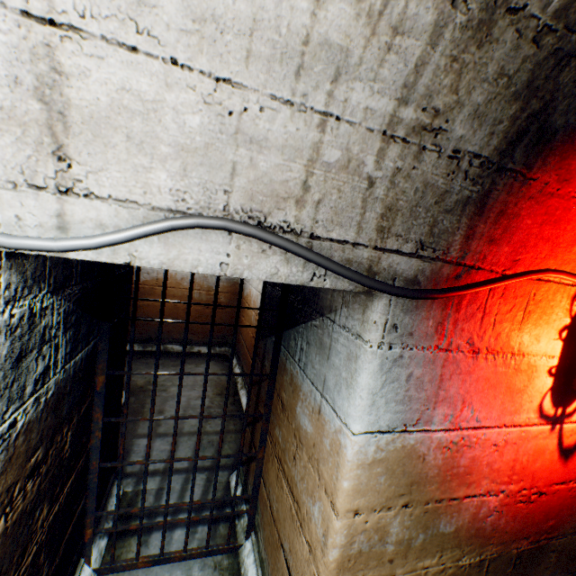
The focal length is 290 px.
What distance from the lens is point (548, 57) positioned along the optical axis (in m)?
0.74

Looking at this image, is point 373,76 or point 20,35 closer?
point 20,35

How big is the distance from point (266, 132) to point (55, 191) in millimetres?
519

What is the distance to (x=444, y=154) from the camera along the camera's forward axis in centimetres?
86

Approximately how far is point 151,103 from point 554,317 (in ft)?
5.55

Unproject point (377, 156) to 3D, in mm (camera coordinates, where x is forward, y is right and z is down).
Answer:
(824, 256, -377)

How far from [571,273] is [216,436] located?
11.3 ft

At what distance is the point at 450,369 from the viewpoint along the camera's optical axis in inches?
44.8

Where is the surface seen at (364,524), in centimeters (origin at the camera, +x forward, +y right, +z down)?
(113, 30, 93)

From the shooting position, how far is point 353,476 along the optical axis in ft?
3.54

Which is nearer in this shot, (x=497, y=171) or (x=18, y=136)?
(x=18, y=136)

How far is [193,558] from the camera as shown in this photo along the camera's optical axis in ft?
6.59

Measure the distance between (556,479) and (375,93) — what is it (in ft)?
6.56

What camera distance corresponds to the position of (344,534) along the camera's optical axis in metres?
1.11

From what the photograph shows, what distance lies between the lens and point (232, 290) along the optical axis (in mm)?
5836

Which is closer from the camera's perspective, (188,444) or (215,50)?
(215,50)

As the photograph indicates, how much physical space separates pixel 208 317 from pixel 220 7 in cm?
552

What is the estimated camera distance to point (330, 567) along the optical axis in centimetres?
111

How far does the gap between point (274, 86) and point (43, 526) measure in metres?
1.83

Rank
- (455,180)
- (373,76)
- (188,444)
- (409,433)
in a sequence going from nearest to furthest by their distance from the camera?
(373,76) < (455,180) < (409,433) < (188,444)

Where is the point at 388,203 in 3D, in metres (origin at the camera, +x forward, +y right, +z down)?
(0.90, 0.31, -0.26)

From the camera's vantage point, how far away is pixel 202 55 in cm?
63

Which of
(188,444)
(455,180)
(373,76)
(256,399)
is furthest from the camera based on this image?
(188,444)
